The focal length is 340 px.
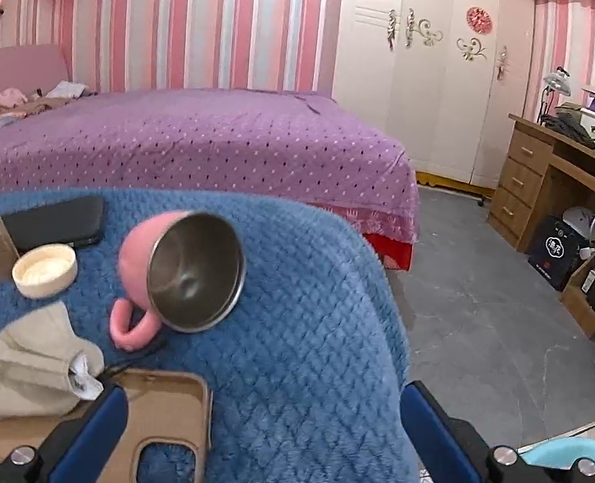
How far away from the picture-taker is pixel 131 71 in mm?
2386

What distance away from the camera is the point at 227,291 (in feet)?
0.775

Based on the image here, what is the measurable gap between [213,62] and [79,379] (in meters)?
2.837

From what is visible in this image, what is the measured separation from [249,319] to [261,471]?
0.347 feet

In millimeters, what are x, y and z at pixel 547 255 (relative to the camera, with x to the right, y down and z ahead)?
(1351, 21, 1478)

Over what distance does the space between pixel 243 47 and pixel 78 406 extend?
2840 millimetres

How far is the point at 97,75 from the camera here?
234.1cm

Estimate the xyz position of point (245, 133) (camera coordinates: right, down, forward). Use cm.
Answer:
(-13.2, -29.2, 88.2)

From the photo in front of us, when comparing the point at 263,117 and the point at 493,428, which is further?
the point at 263,117

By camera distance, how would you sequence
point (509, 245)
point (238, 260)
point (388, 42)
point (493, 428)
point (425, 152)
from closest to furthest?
point (238, 260)
point (493, 428)
point (509, 245)
point (388, 42)
point (425, 152)

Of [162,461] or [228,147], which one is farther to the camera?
[228,147]

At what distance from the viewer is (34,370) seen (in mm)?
132

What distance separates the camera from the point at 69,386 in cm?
13.0

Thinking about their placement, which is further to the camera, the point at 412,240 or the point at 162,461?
the point at 412,240

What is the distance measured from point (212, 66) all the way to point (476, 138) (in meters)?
2.124

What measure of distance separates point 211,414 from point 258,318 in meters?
0.080

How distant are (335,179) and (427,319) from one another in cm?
54.6

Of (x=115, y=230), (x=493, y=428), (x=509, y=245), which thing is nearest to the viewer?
(x=115, y=230)

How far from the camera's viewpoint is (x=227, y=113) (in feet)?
3.555

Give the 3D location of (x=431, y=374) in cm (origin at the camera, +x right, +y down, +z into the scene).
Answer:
(37.8, 35.3, 84.4)

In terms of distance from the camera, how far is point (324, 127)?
1.009 metres

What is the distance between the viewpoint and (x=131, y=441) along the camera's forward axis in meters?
0.135

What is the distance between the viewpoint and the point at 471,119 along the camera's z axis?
2.212m
